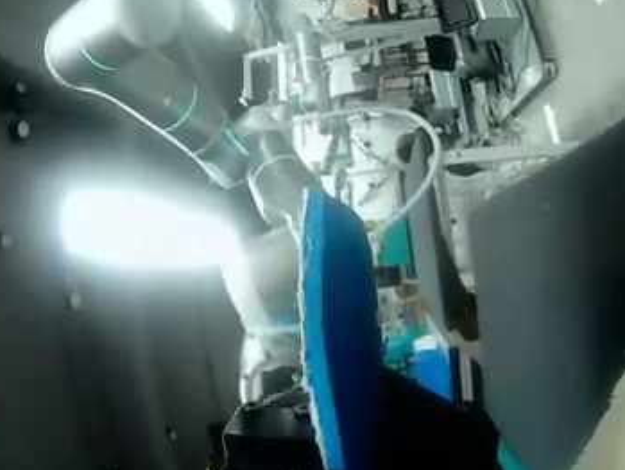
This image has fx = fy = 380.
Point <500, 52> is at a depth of six feet.
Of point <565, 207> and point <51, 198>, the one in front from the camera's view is point <565, 207>.
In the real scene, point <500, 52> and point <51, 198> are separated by nine feet, point to point.
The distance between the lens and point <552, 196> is one foot.
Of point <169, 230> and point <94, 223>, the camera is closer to point <94, 223>.
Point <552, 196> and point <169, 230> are nine feet apart.
